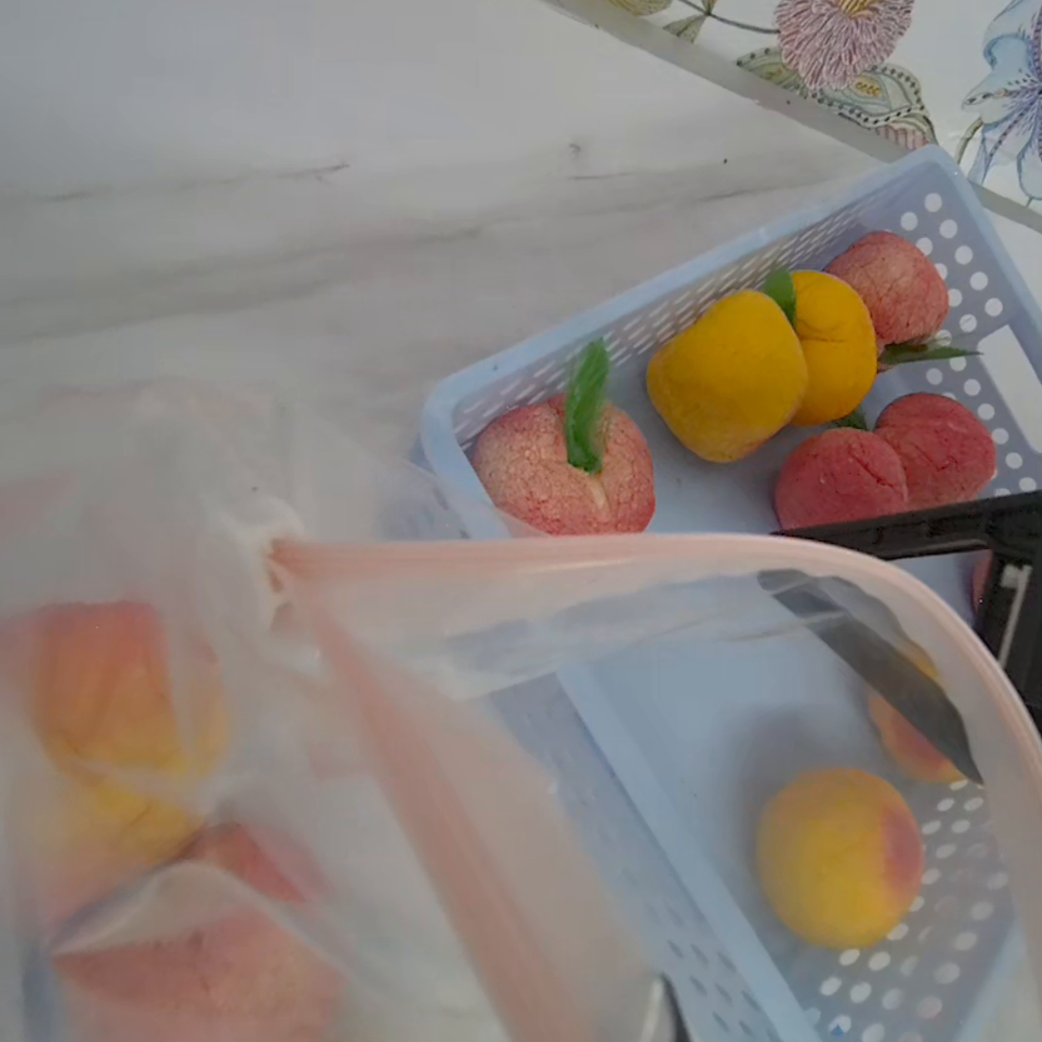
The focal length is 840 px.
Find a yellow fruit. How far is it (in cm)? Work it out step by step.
Location: (724, 378)
Endpoints: (670, 428), (793, 330)
Size in pixels = sqrt((793 - 670)**2 + (428 - 330)**2) = 157 px
True size ~ 6.0 cm
Depth = focal length * true size / size in pixels = 840 * 6.0 / 157 = 32.1 cm
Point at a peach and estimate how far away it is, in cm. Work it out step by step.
Location: (841, 863)
Endpoints: (756, 858), (923, 858)
Size in pixels = 923 - 756 = 167 px
True size ~ 6.0 cm
Depth = focal length * true size / size in pixels = 840 * 6.0 / 167 = 30.2 cm
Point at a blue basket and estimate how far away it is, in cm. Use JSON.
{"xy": [866, 1035], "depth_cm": 28.5}
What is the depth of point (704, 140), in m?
0.45
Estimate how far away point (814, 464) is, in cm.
36.1
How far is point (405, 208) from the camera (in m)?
0.34
